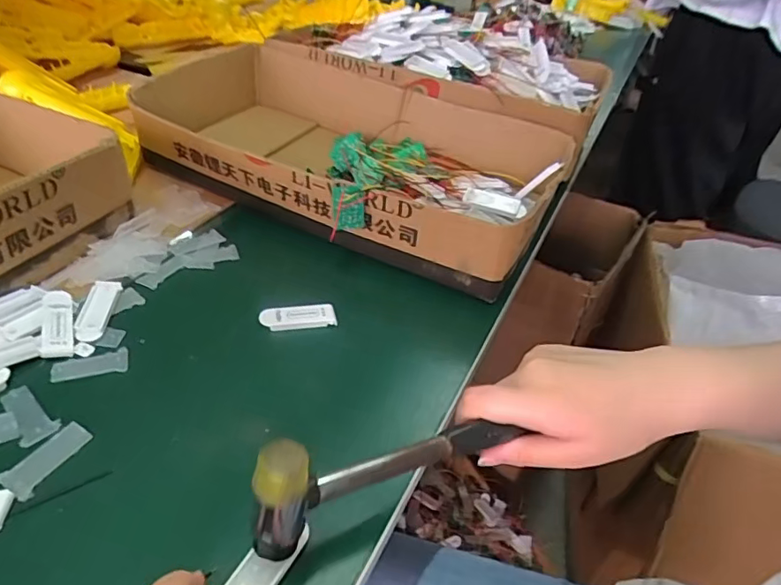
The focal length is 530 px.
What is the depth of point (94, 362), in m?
0.361
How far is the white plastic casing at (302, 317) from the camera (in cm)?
41.0
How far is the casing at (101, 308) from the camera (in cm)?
39.3
